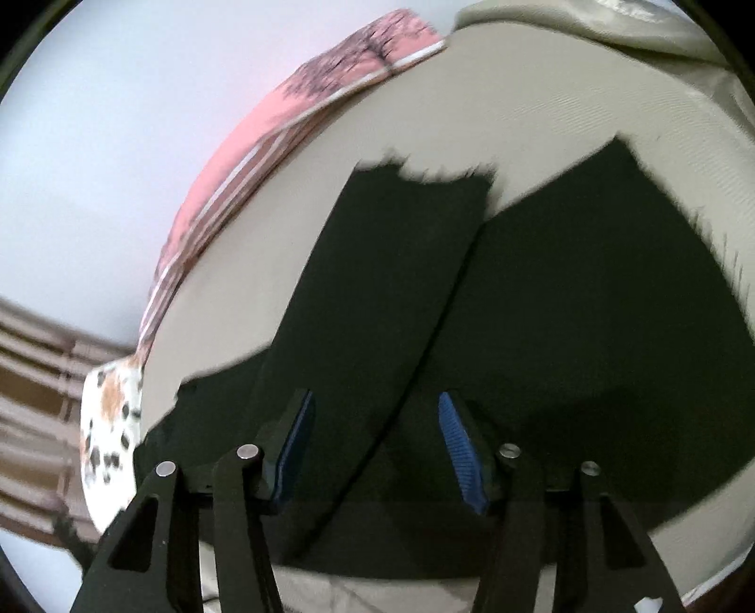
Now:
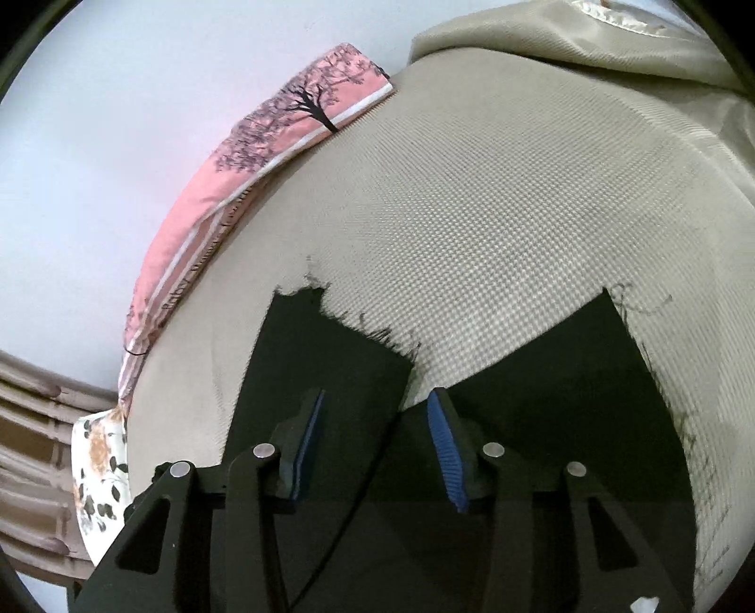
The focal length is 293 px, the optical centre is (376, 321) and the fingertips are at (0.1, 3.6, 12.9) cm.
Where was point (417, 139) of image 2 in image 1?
[469, 77]
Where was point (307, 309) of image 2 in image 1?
[384, 185]
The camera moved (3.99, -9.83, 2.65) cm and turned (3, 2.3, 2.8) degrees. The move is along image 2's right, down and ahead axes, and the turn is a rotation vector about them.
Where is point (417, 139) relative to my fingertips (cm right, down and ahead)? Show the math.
Match in image 1: (469, 77)
Lens distortion: too large to triangulate
Depth by eye ≈ 18.8 cm
Right of the camera ≈ 3.1 cm
Down from the camera ≈ -13.7 cm
Offset = (right, down, depth) − fingertips = (3.1, -13.7, 18.8) − (0.1, 3.6, 12.9) = (3.0, -17.3, 5.9) cm
Between the fingers? no
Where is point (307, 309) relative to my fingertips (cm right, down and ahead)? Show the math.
Match in image 1: (384, 185)
Lens distortion: too large to triangulate
Depth by eye ≈ 19.8 cm
Right of the camera = (x − centre x) × depth ÷ focal length = (307 − 376) × 19.8 ÷ 293 = -4.7 cm
Down from the camera = (y − centre y) × depth ÷ focal length = (309 − 321) × 19.8 ÷ 293 = -0.8 cm
Offset = (right, down, depth) − fingertips = (-4.7, -0.8, 19.8) − (0.1, 3.6, 12.9) = (-4.8, -4.4, 6.9) cm
Between the fingers? no
